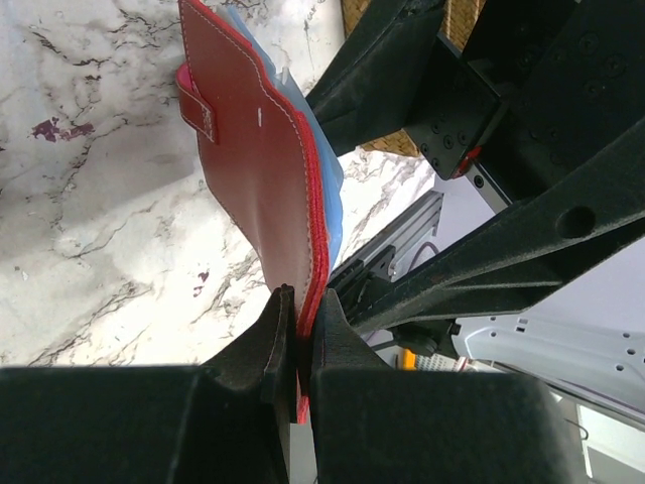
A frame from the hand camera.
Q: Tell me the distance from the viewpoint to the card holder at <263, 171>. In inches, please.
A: That's 5.5 inches.
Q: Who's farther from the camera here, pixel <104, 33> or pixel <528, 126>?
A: Pixel <104, 33> is the more distant one.
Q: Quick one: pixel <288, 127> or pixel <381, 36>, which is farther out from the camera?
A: Pixel <381, 36> lies farther out.
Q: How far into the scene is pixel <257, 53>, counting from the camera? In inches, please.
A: 5.2 inches from the camera.
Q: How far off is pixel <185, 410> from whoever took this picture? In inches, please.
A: 1.4 inches or so.
